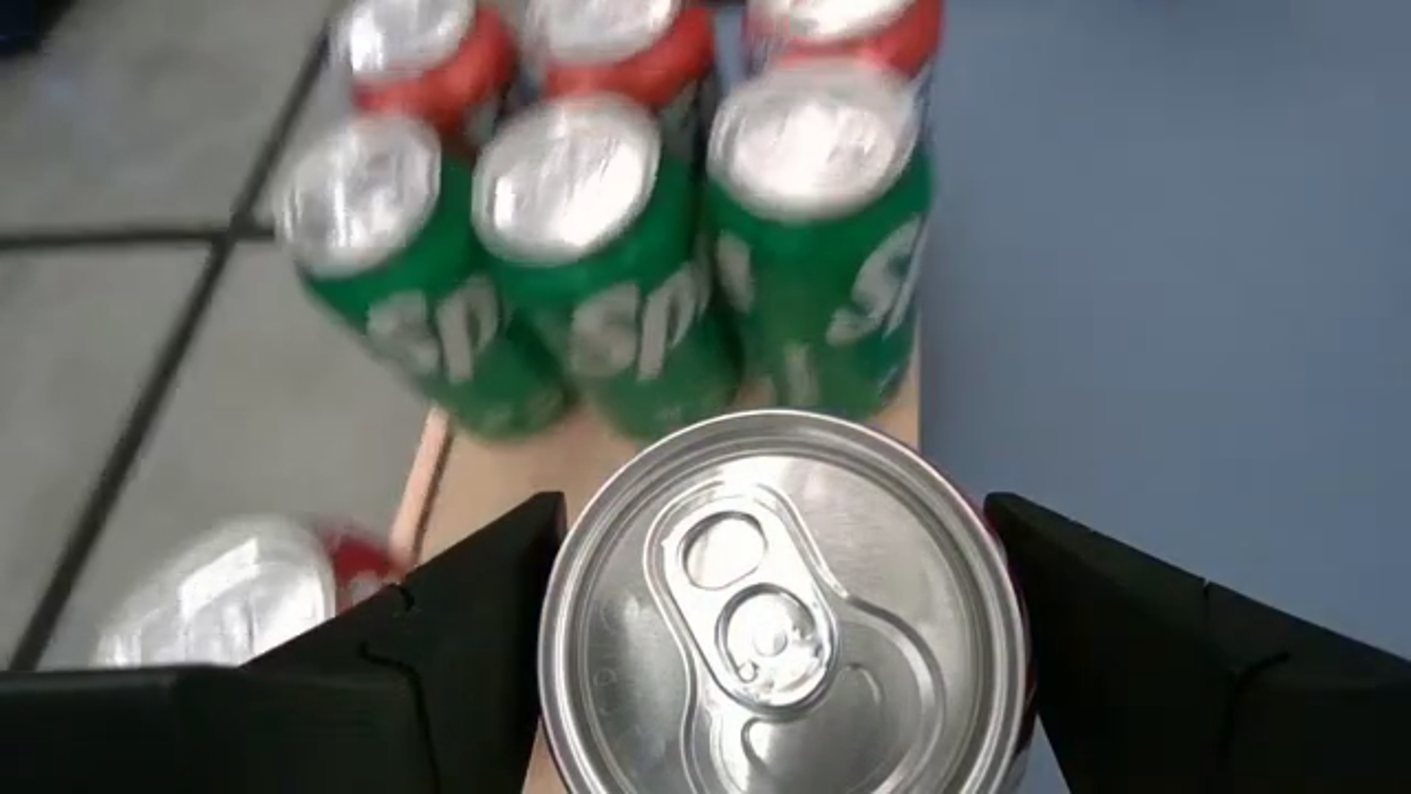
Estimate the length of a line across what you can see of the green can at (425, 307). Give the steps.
True size ≈ 11.9 cm
Edges: (337, 130), (491, 438)
Size in pixels = sqrt((491 - 337)^2 + (438 - 130)^2) = 344 px
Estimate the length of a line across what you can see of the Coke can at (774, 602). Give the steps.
True size ≈ 5.4 cm
Edges: (547, 602), (1017, 602)
Size in pixels = 1017 - 547 = 470 px
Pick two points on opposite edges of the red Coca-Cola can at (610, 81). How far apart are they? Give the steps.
True size ≈ 5.8 cm
Edges: (543, 81), (715, 81)
Size in pixels = 715 - 543 = 172 px
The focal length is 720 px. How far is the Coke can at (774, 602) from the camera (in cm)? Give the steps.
Depth = focal length * true size / size in pixels = 720 * 5.4 / 470 = 8.3 cm
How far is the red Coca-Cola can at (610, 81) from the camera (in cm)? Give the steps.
Depth = focal length * true size / size in pixels = 720 * 5.8 / 172 = 24.3 cm
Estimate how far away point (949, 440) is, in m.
0.317
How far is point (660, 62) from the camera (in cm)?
22.5
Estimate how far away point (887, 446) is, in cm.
8.7
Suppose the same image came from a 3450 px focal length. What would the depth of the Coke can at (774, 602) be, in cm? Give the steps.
Depth = focal length * true size / size in pixels = 3450 * 5.4 / 470 = 39.6 cm
